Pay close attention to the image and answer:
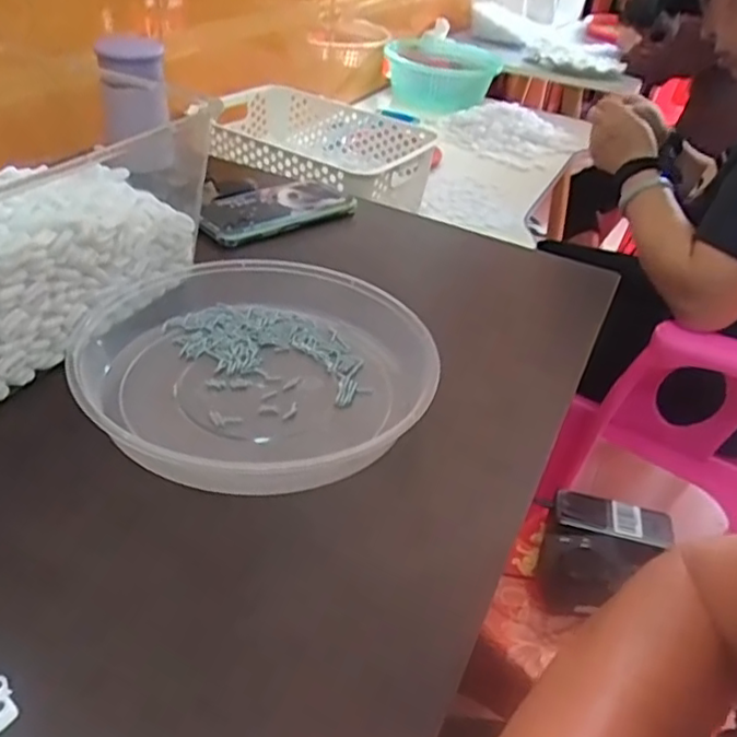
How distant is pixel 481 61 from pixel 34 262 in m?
1.410

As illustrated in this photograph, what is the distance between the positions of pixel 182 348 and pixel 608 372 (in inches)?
35.67

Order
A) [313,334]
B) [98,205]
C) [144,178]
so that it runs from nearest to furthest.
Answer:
[98,205] → [313,334] → [144,178]

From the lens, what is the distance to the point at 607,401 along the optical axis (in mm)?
1017

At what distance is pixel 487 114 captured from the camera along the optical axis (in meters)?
1.407

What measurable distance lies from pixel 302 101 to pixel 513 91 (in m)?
1.345

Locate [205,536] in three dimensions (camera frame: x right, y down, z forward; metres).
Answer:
(-0.089, 0.091, 0.381)

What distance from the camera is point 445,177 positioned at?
44.97 inches

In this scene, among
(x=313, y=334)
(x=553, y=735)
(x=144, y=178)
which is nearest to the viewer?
(x=553, y=735)

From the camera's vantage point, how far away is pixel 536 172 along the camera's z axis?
1.242 m

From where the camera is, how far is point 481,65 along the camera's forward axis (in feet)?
5.192

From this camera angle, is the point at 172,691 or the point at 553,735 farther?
the point at 172,691

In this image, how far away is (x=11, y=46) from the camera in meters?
0.670

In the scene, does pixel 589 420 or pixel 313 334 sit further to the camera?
pixel 589 420

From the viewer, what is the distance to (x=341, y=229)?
0.726 metres

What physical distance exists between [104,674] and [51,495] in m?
0.119

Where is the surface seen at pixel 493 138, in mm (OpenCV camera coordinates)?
(236, -434, 1322)

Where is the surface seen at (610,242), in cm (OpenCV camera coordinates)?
(71.6, -37.3, 207.2)

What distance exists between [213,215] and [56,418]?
30.1 centimetres

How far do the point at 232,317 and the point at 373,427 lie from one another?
165 mm

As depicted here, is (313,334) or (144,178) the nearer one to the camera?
(313,334)

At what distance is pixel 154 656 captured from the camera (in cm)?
32.9

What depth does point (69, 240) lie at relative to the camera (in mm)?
447
